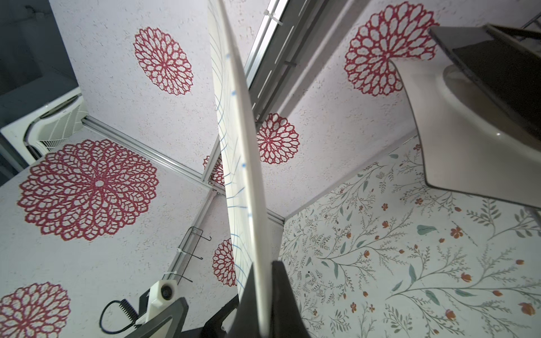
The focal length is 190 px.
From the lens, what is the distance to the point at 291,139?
61.6 cm

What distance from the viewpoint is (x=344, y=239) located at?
50.5 centimetres

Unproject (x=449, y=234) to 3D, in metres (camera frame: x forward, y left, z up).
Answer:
(0.305, -0.291, -0.105)

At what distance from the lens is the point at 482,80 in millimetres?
141

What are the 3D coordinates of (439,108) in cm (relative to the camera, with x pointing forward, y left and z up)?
(17.5, -15.8, 4.9)

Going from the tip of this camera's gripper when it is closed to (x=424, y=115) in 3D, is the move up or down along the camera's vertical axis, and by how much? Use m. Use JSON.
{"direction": "up", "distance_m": 0.092}

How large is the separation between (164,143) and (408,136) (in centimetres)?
83.7

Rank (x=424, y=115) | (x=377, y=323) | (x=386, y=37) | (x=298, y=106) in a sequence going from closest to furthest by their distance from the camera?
1. (x=424, y=115)
2. (x=377, y=323)
3. (x=386, y=37)
4. (x=298, y=106)

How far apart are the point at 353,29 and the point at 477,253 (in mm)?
413

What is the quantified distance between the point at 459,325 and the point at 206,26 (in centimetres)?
66.7

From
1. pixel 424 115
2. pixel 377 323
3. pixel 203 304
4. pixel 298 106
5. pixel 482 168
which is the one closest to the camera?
pixel 482 168

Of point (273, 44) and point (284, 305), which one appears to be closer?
point (284, 305)

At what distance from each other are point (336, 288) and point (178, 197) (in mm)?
662

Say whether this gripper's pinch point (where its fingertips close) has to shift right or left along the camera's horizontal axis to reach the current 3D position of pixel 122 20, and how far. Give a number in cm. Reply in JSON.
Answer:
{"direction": "left", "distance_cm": 36.4}

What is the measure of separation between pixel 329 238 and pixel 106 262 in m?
0.704

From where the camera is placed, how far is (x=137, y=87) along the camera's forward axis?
60.9 cm

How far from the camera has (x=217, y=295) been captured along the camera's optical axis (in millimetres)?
693

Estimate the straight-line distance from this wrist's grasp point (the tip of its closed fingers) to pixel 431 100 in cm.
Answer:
21.0

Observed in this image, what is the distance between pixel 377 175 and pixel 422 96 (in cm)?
35.6

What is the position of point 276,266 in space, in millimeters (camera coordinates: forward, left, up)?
(87, -4, -44)

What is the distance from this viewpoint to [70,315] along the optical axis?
519mm

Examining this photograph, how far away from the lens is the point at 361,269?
41.8 centimetres

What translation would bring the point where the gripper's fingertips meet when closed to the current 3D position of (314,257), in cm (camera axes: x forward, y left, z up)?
(48.6, -14.1, -21.6)

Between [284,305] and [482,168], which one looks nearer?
[284,305]

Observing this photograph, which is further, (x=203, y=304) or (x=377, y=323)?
(x=203, y=304)

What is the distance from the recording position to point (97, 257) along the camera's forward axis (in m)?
0.599

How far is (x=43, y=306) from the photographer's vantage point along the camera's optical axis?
1.661 feet
